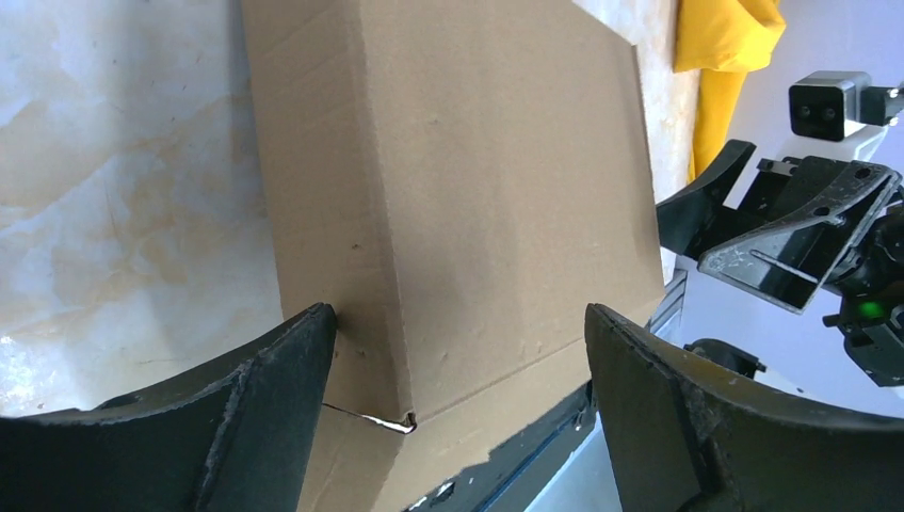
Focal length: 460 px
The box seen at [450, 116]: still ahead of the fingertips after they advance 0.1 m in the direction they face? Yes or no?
no
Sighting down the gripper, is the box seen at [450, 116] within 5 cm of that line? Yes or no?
yes
